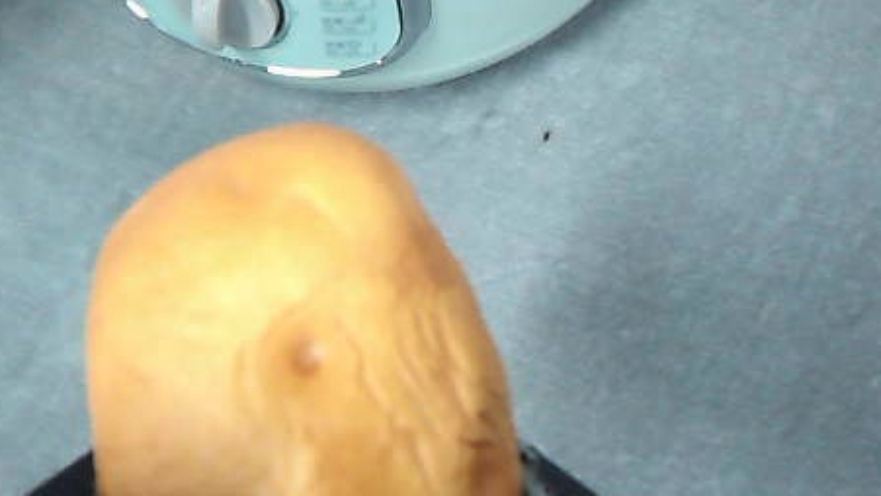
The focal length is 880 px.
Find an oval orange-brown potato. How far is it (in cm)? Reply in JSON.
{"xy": [307, 450], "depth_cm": 9.2}
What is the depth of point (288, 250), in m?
0.098
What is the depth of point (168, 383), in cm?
9.5
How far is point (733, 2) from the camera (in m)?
0.362
